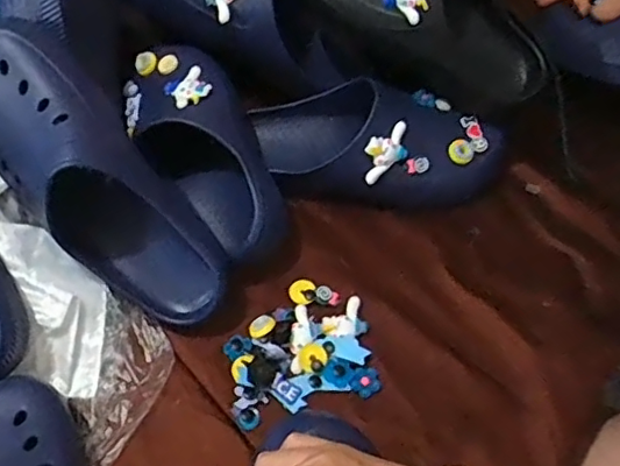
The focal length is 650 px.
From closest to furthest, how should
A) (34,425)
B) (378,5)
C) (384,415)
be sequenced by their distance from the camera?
(34,425)
(384,415)
(378,5)

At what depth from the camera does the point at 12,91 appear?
0.51 meters

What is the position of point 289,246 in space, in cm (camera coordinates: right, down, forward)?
(-2.0, 1.3, 62.7)

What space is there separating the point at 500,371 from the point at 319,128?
0.29m

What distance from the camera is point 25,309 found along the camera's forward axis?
0.53 metres

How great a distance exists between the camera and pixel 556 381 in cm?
56.2

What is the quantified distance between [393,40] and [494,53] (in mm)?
101

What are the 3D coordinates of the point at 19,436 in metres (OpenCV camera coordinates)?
(-0.209, 0.146, 0.462)

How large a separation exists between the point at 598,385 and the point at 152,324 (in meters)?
0.39

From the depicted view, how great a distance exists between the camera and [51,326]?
538 millimetres

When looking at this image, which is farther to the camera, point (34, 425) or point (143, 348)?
point (143, 348)

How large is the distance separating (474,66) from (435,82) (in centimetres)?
4.1

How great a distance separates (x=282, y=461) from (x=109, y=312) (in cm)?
24.0

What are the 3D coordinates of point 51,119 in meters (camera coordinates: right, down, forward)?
(-0.202, -0.089, 0.503)

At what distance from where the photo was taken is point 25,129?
0.51 m

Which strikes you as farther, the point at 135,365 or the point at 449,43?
the point at 449,43

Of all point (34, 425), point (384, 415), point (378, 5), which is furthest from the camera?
point (378, 5)

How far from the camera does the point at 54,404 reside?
1.615 ft

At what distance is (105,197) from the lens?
0.57 m

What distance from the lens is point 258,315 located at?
0.60 meters

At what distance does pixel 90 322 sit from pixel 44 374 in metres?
0.06

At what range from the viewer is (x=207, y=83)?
24.35 inches

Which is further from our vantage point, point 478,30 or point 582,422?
point 478,30
